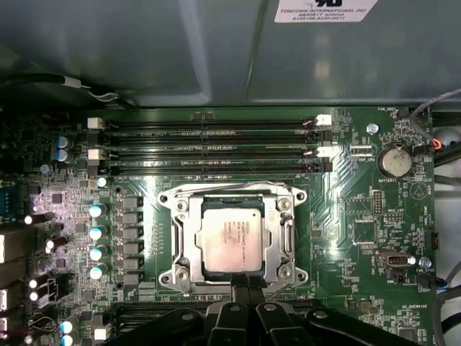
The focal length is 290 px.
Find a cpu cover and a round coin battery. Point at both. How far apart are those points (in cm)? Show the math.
Cpu cover: at (184, 245), depth ≈ 19.1 cm
Round coin battery: at (394, 162), depth ≈ 19.3 cm
Gap across the image ≈ 15.4 cm
Depth gap = 19.3 − 19.1 = 0.2 cm
Total distance = √(gap across the image² + depth gap²) = √(15.4² + 0.2²) = 15.4 cm
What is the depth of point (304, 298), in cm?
19.7
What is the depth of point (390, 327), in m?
0.199
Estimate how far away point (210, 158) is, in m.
0.197
